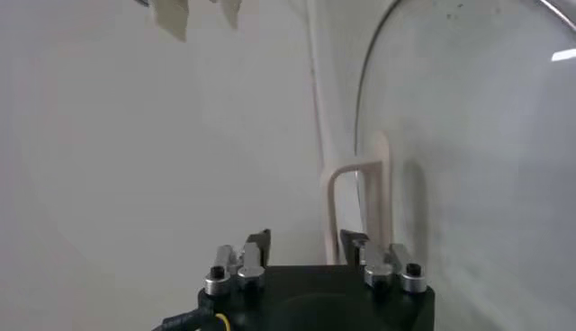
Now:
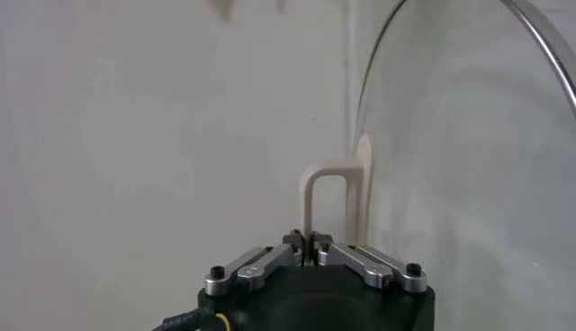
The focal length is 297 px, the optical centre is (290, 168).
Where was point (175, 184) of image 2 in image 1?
[153, 202]
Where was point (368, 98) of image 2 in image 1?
[334, 102]
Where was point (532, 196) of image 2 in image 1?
[466, 186]
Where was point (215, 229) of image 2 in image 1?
[197, 244]
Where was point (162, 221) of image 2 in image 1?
[142, 240]
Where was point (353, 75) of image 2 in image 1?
[320, 81]
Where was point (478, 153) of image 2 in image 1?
[422, 149]
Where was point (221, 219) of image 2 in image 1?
[203, 233]
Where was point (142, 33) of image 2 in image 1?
[108, 54]
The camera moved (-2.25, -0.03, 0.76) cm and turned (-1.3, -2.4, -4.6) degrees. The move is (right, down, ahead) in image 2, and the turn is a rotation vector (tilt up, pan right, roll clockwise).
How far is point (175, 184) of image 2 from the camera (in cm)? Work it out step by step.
Same point in image 1: (153, 202)
Lens distortion: small
Without the rotation = (153, 202) rotated by (1.3, 2.4, 4.6) degrees = (166, 184)
Parallax in x = 166 − 175 = -9 px, too small to triangulate
Estimated depth ≈ 62.0 cm
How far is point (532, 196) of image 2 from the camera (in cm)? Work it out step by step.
Same point in image 1: (466, 186)
Lens distortion: small
Without the rotation = (466, 186) rotated by (1.3, 2.4, 4.6) degrees = (481, 195)
Parallax in x = 481 − 532 = -51 px
Pixels from centre = 481 − 290 = 191 px
Depth = (focal length × move right − pixels from centre × move ahead) / parallax = (297 × (-2.25) − 191 × 0.76) / (-51) = (-668.25 − 145.16) / (-51) = -813.41 / (-51) = 15.9 cm
